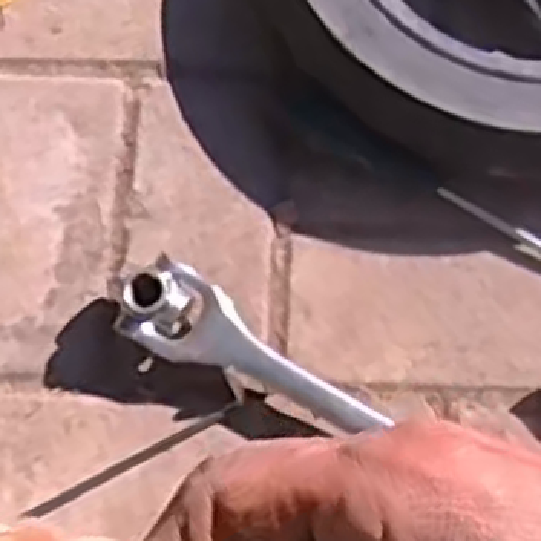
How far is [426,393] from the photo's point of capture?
645 mm

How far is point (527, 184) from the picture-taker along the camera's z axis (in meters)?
0.642

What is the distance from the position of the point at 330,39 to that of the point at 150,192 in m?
0.151

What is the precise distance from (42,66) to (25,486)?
0.858 ft

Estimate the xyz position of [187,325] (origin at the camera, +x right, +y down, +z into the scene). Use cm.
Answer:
(-4.8, 3.2, 65.6)

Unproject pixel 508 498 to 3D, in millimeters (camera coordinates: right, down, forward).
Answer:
(47, 44, 215)

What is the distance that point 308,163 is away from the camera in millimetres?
671

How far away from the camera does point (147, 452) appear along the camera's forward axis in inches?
25.94

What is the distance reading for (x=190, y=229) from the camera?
0.681 m

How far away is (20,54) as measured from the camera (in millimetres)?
711

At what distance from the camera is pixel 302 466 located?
0.230m

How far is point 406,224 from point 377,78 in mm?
100

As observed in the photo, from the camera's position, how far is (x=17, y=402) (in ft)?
2.189

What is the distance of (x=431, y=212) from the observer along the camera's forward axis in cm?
66.4

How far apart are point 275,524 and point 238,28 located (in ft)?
1.653

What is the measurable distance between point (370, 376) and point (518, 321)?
0.097 meters

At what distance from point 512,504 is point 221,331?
434mm

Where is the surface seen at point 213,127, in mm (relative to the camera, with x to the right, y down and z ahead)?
(-36, -91, 691)
